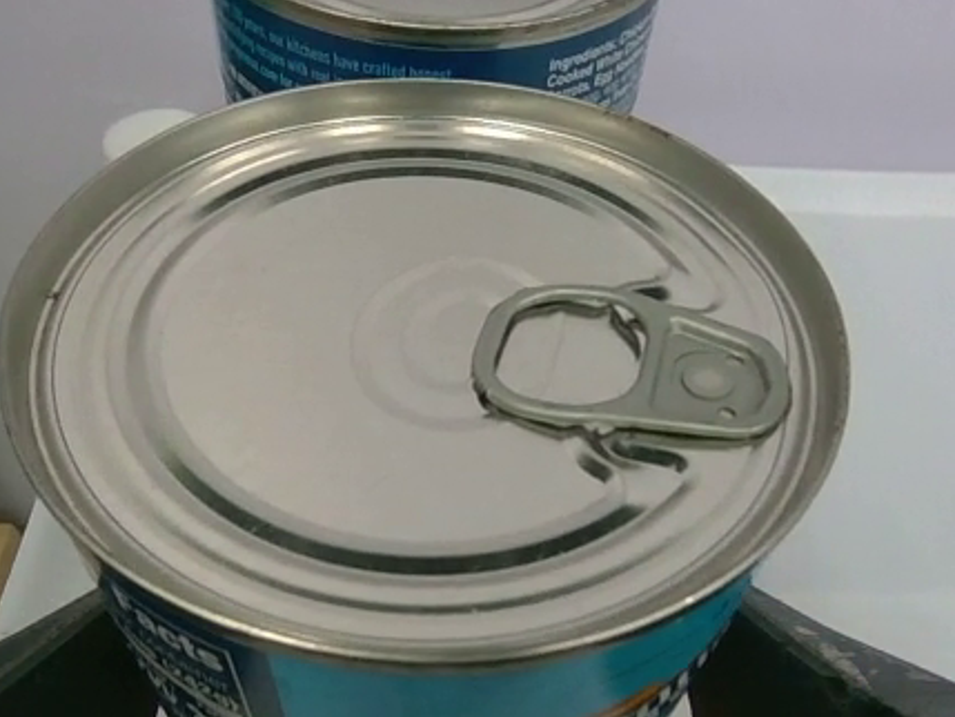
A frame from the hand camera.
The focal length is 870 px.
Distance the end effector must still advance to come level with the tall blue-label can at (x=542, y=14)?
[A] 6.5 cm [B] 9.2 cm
A

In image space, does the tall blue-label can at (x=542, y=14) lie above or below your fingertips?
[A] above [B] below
A

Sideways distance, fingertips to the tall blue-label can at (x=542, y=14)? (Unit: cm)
right: 2.0 cm

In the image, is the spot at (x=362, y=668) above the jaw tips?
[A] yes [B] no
B

